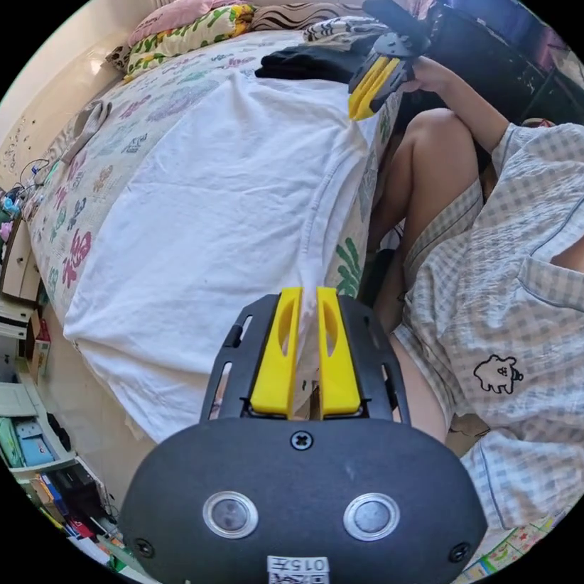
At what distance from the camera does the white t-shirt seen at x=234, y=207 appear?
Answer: Maybe 22.4 centimetres.
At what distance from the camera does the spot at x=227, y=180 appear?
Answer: Maybe 23.6 centimetres.
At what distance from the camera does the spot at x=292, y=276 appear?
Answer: Maybe 21.0 centimetres.
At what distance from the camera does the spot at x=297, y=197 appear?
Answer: Maybe 22.1 centimetres.
